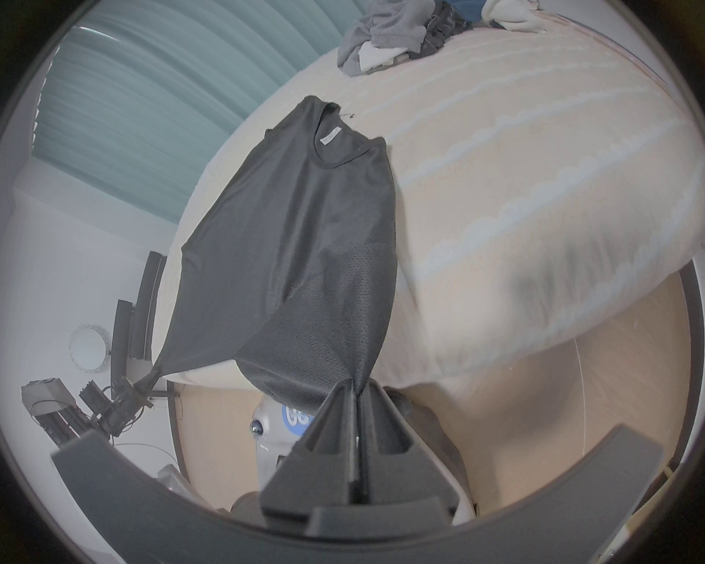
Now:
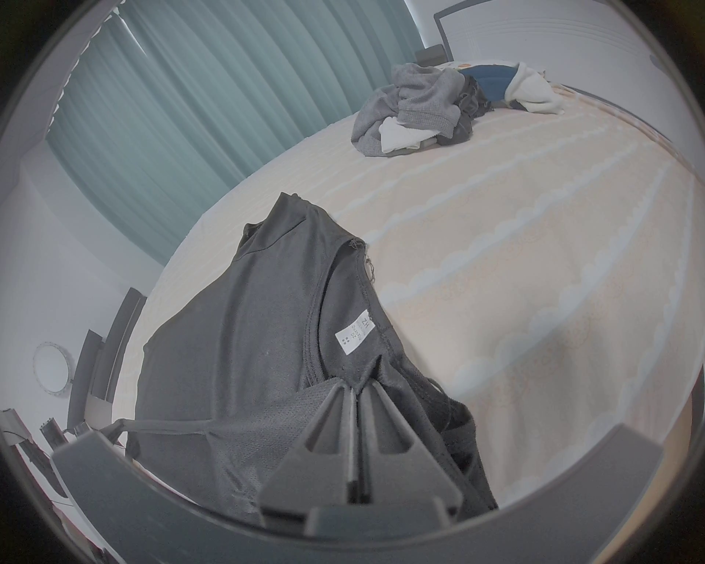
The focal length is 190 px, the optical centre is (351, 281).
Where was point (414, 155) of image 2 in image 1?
[388, 69]
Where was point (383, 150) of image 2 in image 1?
[362, 69]
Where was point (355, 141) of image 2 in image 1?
[340, 66]
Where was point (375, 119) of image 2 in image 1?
[355, 44]
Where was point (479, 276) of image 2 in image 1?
[414, 132]
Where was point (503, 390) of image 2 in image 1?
[424, 186]
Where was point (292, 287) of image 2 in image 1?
[292, 170]
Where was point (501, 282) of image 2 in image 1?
[430, 132]
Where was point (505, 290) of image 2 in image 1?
[431, 136]
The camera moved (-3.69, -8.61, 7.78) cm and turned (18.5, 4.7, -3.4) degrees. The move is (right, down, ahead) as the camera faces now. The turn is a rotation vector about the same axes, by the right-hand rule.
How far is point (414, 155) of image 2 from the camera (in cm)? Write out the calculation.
Match in image 1: (388, 69)
Lens distortion: too large to triangulate
Estimated depth ≈ 26.2 cm
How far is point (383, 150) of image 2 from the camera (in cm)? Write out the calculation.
Match in image 1: (362, 69)
Lens distortion: too large to triangulate
Estimated depth ≈ 27.8 cm
